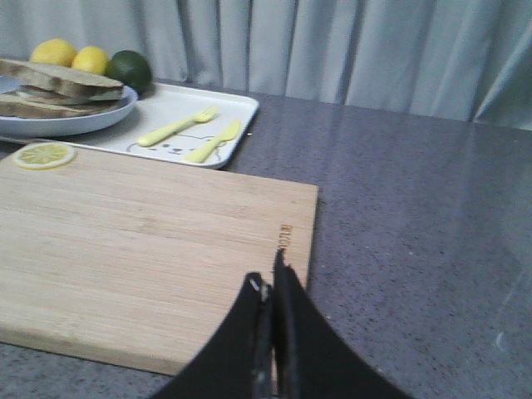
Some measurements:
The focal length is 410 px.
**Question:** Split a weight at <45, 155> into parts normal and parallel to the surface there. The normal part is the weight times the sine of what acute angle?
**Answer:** 88 deg

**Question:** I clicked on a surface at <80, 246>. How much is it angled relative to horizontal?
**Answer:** 0 deg

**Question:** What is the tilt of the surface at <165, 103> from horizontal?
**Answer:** 1 deg

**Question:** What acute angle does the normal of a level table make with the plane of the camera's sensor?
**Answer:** 31 deg

